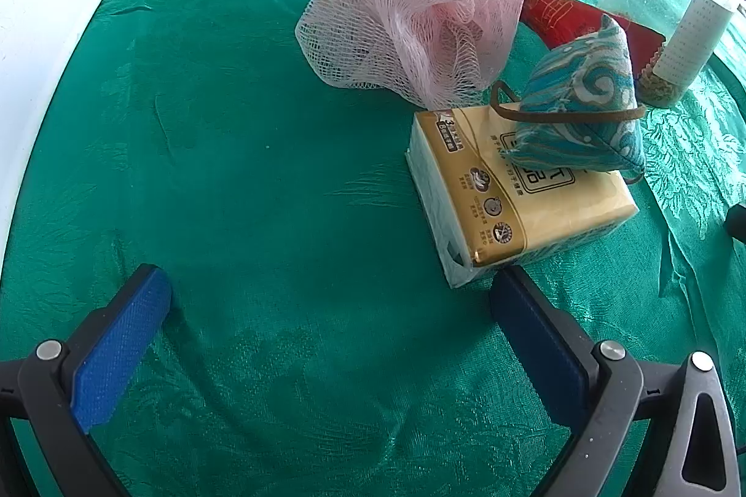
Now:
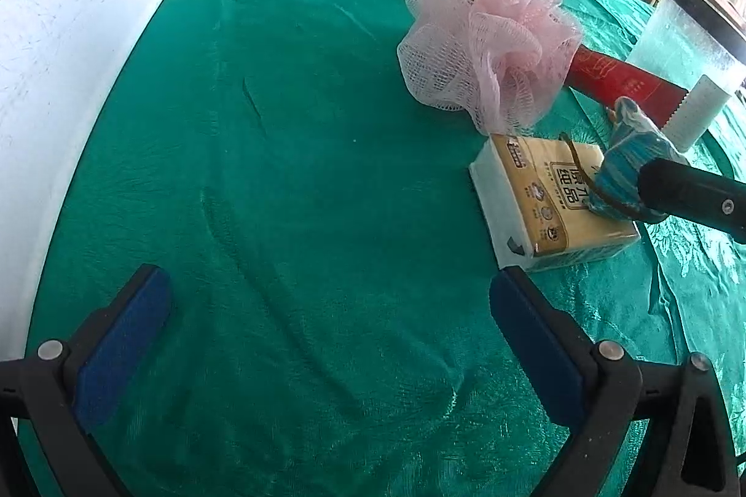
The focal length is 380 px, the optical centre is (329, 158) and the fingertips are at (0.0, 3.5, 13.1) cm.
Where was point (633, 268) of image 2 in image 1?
[638, 243]
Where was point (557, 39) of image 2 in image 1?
out of view
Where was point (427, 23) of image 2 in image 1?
out of view
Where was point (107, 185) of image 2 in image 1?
[35, 240]
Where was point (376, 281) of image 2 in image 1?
[293, 314]
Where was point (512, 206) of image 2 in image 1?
[446, 203]
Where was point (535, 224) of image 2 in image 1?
[474, 225]
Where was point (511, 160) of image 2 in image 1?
[442, 143]
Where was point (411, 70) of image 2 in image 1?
[314, 51]
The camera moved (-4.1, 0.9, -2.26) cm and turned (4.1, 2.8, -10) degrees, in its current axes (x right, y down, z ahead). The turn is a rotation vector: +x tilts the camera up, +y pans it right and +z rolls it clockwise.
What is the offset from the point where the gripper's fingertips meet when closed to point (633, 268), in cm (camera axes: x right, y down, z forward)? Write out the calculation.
Same point in image 1: (638, 243)
Lens distortion: large, but it has little effect on this depth
Without the rotation = (638, 243) rotated by (-4.1, -2.8, 10) degrees = (594, 319)
Disparity in y = 319 - 268 = 51 px
Pixels from centre = 319 - 158 = 161 px
Depth = (focal length * move down - pixels from centre * move ahead) / disparity = (380 * 0.9 - 161 * (-2.26)) / 51 = (342 - (-363.86)) / 51 = 705.86 / 51 = 13.8 cm
Right of the camera ~ 15.2 cm
Down from the camera ~ 5.5 cm
From the fingertips = (right, down, depth) - fingertips = (15.2, 5.5, 13.8) - (0.0, 3.5, 13.1) = (15.2, 2.0, 0.7) cm
Between the fingers? no
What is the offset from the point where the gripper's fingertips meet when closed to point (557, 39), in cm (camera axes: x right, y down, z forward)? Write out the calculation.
Same point in image 1: out of view, so can't triangulate
Depth by eye ~ 14.2 cm
Right of the camera ~ 10.2 cm
Down from the camera ~ -5.4 cm
From the fingertips = (right, down, depth) - fingertips = (10.2, -5.4, 14.2) - (0.0, 3.5, 13.1) = (10.2, -8.9, 1.1) cm
Between the fingers? no
